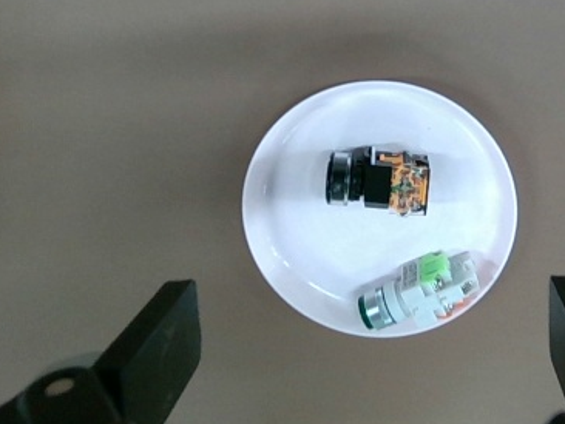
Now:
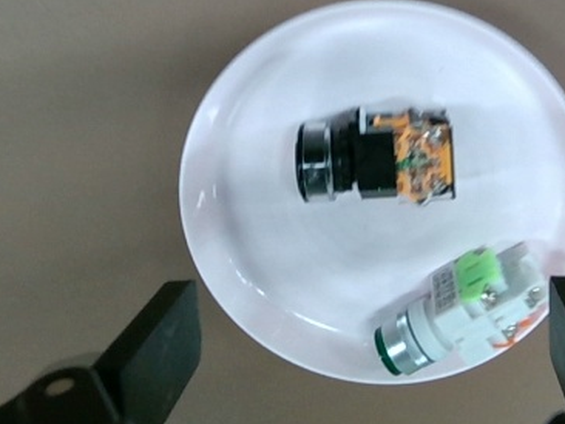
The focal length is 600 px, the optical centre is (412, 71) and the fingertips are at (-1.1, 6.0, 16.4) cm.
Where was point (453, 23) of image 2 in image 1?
[438, 100]
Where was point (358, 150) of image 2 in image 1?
[368, 175]
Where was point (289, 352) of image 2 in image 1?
[299, 305]
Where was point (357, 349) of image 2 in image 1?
[345, 309]
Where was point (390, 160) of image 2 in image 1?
[387, 184]
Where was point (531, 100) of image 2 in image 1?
[485, 157]
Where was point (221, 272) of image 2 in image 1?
[262, 245]
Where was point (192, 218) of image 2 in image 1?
[248, 205]
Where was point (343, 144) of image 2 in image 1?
[358, 169]
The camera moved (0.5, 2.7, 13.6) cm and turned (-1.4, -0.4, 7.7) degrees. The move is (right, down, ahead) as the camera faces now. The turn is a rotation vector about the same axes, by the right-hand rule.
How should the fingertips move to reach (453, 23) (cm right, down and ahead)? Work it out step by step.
Same point in image 1: (438, 100)
Lens distortion: small
With the camera's turn undone = (438, 100) rotated by (1.4, 0.4, -7.7) degrees = (445, 81)
Parallax in y = 81 - 23 = 58 px
Pixels from centre = 81 - 71 = 10 px
Depth = (focal length * move down - pixels from centre * move ahead) / parallax = (600 * 2.7 - 10 * 13.6) / 58 = (1620 - 136) / 58 = 1484 / 58 = 25.6 cm
Right of the camera = (x - centre x) * depth / focal length = (453 - 412) * 25.6 / 600 = 1.7 cm
Down from the camera = (y - centre y) * depth / focal length = (23 - 71) * 25.6 / 600 = -2.0 cm
Offset = (right, down, depth) - fingertips = (1.7, -2.0, 25.6) - (-1.1, 6.0, 16.4) = (2.8, -8.0, 9.2) cm
Between the fingers? no
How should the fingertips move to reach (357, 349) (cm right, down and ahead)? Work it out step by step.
Same point in image 1: (345, 309)
Lens distortion: small
With the camera's turn undone = (345, 309) rotated by (1.4, 0.4, -7.7) degrees = (381, 299)
Parallax in y = 299 - 349 = -50 px
Pixels from centre = 299 - 71 = 228 px
Depth = (focal length * move down - pixels from centre * move ahead) / parallax = (600 * 2.7 - 228 * 13.6) / (-50) = (1620 - 3100.8) / (-50) = -1480.8 / (-50) = 29.6 cm
Right of the camera = (x - centre x) * depth / focal length = (357 - 412) * 29.6 / 600 = -2.7 cm
Down from the camera = (y - centre y) * depth / focal length = (349 - 71) * 29.6 / 600 = 13.7 cm
Offset = (right, down, depth) - fingertips = (-2.7, 13.7, 29.6) - (-1.1, 6.0, 16.4) = (-1.6, 7.7, 13.2) cm
Between the fingers? no
